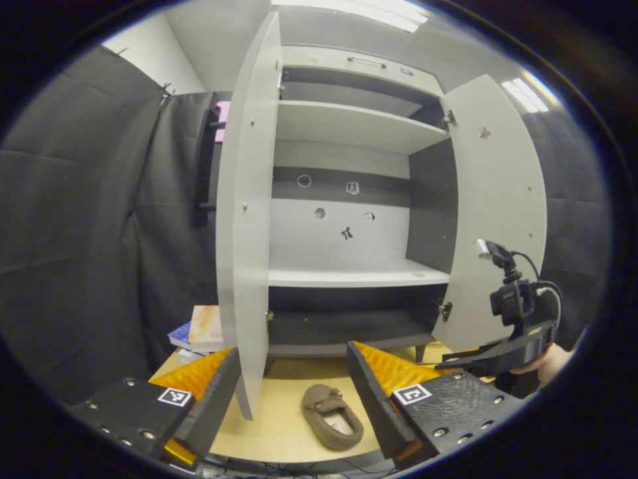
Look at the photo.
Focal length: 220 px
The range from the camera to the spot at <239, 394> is 15.6 centimeters.
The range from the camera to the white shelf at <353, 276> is 44.8 centimeters.
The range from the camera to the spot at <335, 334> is 51.3 centimeters.
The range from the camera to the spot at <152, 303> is 73.5 centimeters.
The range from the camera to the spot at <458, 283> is 44.2 centimeters.
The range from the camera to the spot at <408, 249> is 69.0 centimeters.
